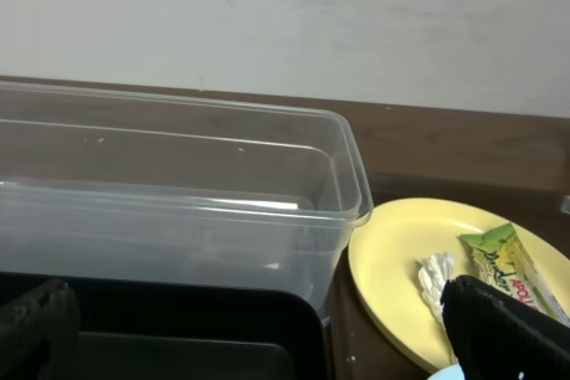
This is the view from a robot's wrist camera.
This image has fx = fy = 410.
how far left or right do the fingers have to go to be in line with the black tray at (164, 330)
A. left by 0.059 metres
B. right by 0.059 metres
A
Measured only along the gripper's pointing direction, how far away from the fingertips is the plate at (416, 226)?
A. 0.228 metres
B. 0.055 metres
C. 0.462 metres
D. 0.112 metres
A
need to line the fingers up with the plate at (416, 226), which way, left or right?
A. right
B. left
A
From this vantage point, how far off is the black tray at (164, 330)?
A. 0.258 metres
B. 0.490 metres
C. 0.136 metres
A
